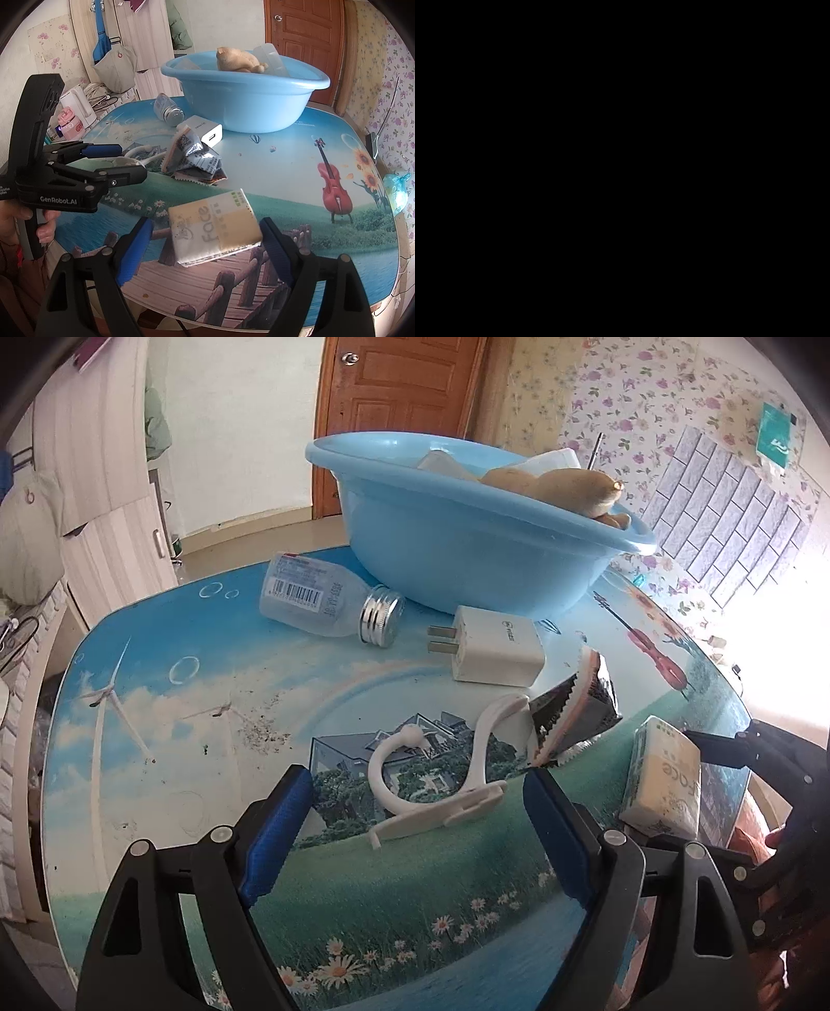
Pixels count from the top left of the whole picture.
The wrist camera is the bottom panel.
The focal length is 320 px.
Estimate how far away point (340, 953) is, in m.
0.077
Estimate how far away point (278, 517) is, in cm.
129.5
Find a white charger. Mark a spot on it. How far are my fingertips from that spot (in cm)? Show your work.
Where the fingertips would meet: at (416, 767), depth: about 13.1 cm
White charger: at (493, 648), depth: about 14.9 cm
Ahead = object depth - fingertip depth = 14.9 - 13.1 = 1.8 cm
Right of the fingertips: about 3.7 cm
Down from the fingertips: about -5.2 cm
Distance = sqrt(ahead^2 + right^2 + down^2) = sqrt(1.8^2 + 3.7^2 + (-5.2)^2) = 6.6 cm
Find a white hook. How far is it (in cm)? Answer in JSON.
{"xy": [441, 813], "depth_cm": 10.9}
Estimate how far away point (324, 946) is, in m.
0.078
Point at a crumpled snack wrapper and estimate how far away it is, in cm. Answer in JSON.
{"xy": [571, 716], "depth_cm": 11.8}
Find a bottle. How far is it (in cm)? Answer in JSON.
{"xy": [327, 599], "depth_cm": 15.3}
